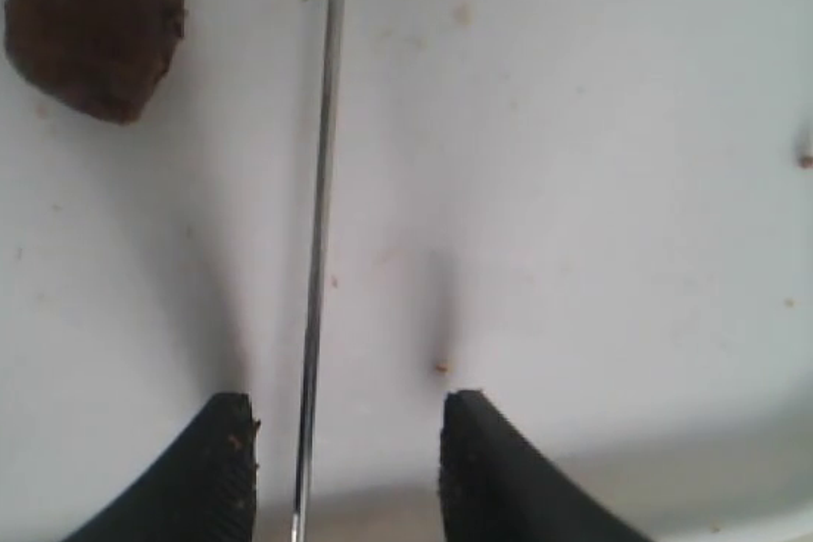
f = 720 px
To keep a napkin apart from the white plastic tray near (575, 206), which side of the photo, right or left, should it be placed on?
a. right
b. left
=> b
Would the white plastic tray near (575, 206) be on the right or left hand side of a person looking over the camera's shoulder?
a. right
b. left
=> a
